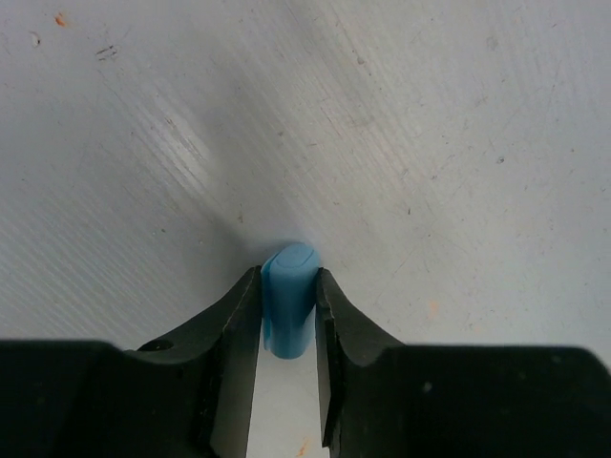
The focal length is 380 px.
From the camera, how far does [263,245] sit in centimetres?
14.3

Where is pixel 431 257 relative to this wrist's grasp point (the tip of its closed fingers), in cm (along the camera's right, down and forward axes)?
(5.8, -0.7, 0.4)

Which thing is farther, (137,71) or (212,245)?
(212,245)

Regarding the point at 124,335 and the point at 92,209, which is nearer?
the point at 92,209

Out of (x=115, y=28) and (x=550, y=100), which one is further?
(x=550, y=100)

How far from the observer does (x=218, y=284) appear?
0.15 metres

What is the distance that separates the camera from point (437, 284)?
0.16m

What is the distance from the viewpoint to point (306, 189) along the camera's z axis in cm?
13.5

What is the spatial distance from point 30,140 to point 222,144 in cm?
6.1

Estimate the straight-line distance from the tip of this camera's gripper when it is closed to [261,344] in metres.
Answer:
0.04

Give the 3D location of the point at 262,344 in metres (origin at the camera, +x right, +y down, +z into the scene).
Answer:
(-0.019, 0.048, 0.164)

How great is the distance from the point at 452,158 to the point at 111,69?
11.7 centimetres

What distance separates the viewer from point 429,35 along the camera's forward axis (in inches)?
4.60

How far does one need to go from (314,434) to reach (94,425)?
0.600 feet

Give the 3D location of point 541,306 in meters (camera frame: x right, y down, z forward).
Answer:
(0.109, 0.033, 0.171)

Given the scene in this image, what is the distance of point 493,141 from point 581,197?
1.91 inches

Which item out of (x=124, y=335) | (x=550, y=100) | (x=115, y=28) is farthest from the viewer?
(x=124, y=335)

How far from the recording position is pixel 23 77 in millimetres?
111

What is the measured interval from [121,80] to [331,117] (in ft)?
0.22

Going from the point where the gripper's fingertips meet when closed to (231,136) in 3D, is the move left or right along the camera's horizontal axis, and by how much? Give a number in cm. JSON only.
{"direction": "left", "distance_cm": 1.8}

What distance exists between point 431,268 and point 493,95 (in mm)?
69

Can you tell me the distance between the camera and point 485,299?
16.6cm

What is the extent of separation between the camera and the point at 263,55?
0.377 ft

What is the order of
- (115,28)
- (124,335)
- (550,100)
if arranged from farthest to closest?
(124,335), (550,100), (115,28)

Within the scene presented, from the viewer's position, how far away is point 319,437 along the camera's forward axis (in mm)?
196

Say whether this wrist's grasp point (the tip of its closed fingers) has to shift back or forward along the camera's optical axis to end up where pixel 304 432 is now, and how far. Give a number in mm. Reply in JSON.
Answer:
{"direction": "forward", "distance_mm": 44}

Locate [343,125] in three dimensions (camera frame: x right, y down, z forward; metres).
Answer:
(0.013, -0.037, 0.126)
